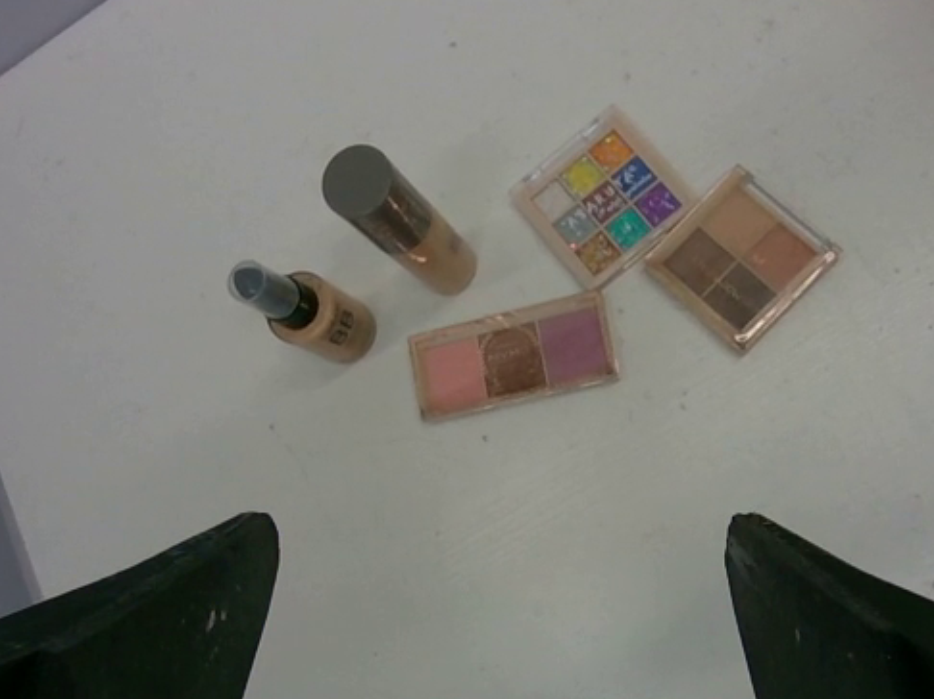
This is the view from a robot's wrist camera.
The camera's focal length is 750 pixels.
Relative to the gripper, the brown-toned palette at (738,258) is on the right.
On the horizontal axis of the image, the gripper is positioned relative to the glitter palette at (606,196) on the left.
